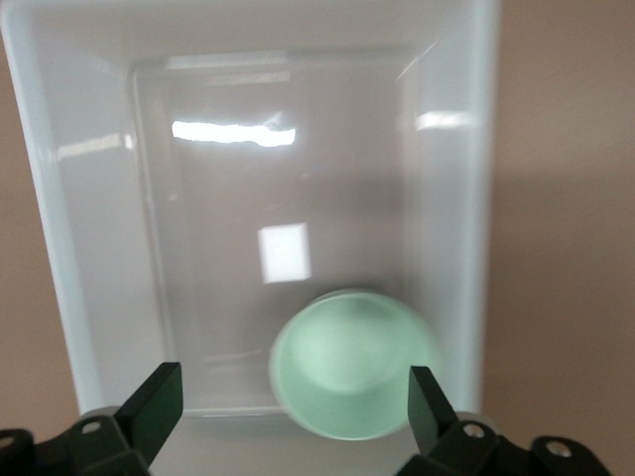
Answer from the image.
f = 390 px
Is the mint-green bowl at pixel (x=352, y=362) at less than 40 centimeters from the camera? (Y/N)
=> Y.
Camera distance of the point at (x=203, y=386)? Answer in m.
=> The point at (x=203, y=386) sits about 0.342 meters away.
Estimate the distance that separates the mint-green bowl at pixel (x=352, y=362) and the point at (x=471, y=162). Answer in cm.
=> 19.2 centimeters or so.
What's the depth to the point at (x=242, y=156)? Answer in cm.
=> 30.0 centimeters or so.
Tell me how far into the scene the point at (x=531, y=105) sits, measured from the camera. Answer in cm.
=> Roughly 29.0 centimeters from the viewpoint.
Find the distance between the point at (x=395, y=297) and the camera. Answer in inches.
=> Its depth is about 12.7 inches.
